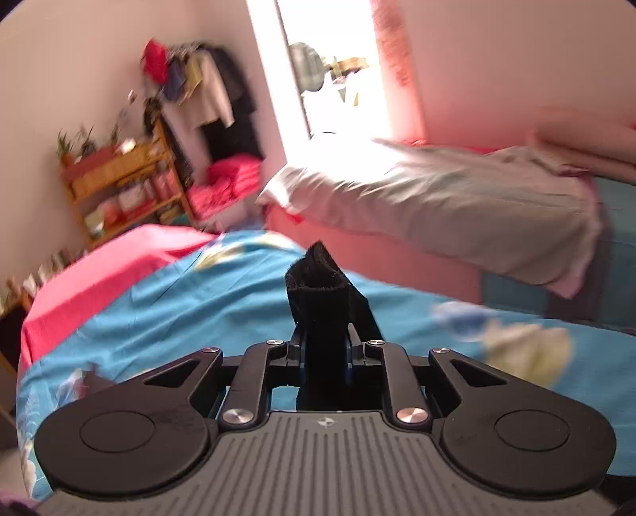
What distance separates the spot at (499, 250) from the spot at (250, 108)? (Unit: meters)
1.90 metres
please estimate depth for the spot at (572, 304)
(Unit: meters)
0.56 metres
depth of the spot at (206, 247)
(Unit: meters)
0.66 metres
